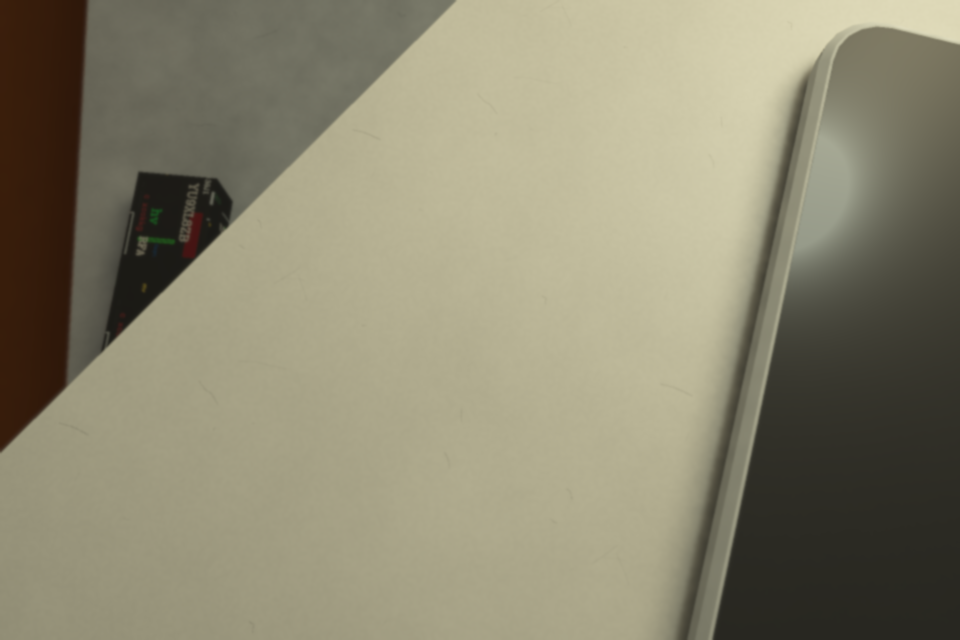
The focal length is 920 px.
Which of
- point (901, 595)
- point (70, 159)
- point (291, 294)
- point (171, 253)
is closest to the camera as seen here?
point (901, 595)

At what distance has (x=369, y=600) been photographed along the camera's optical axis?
0.468 ft

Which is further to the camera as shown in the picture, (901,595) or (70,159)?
(70,159)

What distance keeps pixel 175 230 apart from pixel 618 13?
0.386 metres

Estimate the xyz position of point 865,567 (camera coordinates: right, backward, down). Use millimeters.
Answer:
(57, -136, 36)

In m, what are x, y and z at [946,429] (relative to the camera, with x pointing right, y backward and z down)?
(0.071, -0.141, 0.017)

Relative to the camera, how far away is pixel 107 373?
0.499 feet

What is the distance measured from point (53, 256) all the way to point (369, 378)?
2.923 feet

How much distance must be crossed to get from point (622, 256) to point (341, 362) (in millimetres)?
51

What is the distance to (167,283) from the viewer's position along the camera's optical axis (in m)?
0.496

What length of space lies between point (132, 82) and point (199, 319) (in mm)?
468

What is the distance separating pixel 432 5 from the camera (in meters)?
0.580

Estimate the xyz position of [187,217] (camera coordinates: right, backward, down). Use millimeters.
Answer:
(-161, -506, -56)

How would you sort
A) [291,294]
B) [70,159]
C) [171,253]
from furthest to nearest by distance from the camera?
[70,159], [171,253], [291,294]

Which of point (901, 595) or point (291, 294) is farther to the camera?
point (291, 294)

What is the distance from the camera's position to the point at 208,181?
1.677 feet

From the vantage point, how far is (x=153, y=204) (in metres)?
0.508

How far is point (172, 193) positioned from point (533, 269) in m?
0.400

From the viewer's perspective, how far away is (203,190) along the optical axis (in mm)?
510

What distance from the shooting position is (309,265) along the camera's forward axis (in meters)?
0.157

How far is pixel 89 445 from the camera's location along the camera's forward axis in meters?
0.149

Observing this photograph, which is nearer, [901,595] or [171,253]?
[901,595]

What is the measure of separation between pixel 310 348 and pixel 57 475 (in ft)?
0.147
